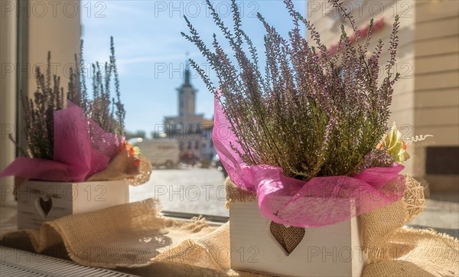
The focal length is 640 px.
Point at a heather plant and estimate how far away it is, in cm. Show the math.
Pixel: (74, 94)
Endpoints: (11, 138), (117, 76)
Span in pixels = √((117 − 11)² + (138 − 76)²) = 123 px
Actual span ≈ 20.6 cm
Depth = focal length × actual span ÷ span in pixels = 640 × 20.6 ÷ 123 = 107.2 cm
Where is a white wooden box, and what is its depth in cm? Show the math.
Pixel: (65, 200)
Endpoints: (17, 206), (128, 190)
Span in pixels = √((128 − 17)² + (206 − 190)²) = 112 px
Actual span ≈ 17.6 cm
Depth = focal length × actual span ÷ span in pixels = 640 × 17.6 ÷ 112 = 100.6 cm
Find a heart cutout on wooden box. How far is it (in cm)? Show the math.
Pixel: (287, 236)
Endpoints: (269, 226), (299, 242)
Span in pixels = √((299 − 269)² + (242 − 226)²) = 34 px
Actual span ≈ 4.0 cm
Depth = focal length × actual span ÷ span in pixels = 640 × 4.0 ÷ 34 = 75.3 cm
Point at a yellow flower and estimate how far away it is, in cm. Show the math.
Pixel: (394, 145)
Endpoints: (389, 131), (402, 162)
Span in pixels = √((402 − 389)² + (162 − 131)²) = 34 px
Actual span ≈ 4.2 cm
Depth = focal length × actual span ÷ span in pixels = 640 × 4.2 ÷ 34 = 79.1 cm
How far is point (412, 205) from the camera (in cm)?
79.0
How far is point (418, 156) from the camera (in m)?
0.973
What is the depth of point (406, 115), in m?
0.975
